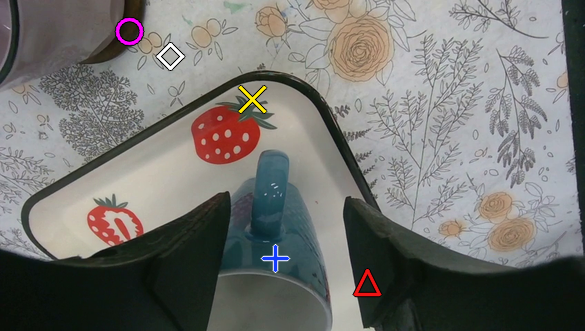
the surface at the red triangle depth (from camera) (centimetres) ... 10.4
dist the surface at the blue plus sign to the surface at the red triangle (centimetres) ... 4.6
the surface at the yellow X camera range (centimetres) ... 19.5
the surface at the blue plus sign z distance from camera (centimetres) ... 13.5
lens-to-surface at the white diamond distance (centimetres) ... 18.8
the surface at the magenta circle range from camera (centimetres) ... 17.6
